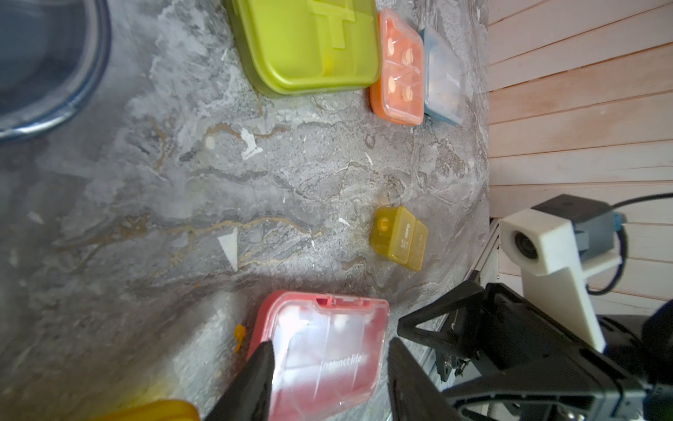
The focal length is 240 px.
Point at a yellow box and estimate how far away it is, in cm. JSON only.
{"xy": [398, 240], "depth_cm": 18.4}
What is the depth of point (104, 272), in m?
0.083
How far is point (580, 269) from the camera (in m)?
0.134
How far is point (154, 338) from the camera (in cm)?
9.4
